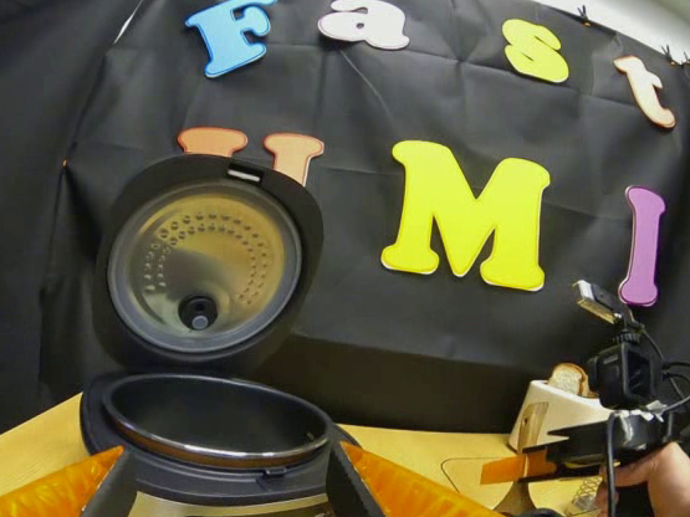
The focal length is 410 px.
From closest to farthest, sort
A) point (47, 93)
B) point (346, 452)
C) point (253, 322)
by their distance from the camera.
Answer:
point (346, 452)
point (253, 322)
point (47, 93)

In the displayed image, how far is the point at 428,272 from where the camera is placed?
75.4cm

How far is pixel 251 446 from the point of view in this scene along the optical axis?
36.2 centimetres

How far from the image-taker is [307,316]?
73.0 cm

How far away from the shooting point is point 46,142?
679 millimetres

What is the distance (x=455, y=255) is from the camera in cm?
75.4

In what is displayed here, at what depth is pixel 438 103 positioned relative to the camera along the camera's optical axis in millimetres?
804

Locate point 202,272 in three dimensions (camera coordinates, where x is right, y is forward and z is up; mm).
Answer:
(-140, 369, -15)

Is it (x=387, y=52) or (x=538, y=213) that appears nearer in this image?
(x=538, y=213)

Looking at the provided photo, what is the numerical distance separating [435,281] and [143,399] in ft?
1.91

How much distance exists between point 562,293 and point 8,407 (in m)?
1.26

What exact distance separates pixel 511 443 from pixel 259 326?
2.019 ft

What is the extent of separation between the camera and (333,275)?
0.75 m

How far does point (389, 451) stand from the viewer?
1.969ft

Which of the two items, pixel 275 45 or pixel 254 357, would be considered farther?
pixel 275 45

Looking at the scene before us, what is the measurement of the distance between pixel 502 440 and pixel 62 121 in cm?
130.1

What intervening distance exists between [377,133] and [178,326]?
630 millimetres

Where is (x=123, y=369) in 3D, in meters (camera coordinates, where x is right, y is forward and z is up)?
(-0.215, 0.331, -0.126)

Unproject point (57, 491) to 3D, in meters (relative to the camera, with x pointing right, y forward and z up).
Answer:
(-0.083, 0.076, -0.082)

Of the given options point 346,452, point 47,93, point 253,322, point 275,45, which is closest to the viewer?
point 346,452

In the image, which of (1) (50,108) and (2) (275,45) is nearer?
(1) (50,108)

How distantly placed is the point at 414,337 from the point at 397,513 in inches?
26.12

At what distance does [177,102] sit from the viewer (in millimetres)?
844
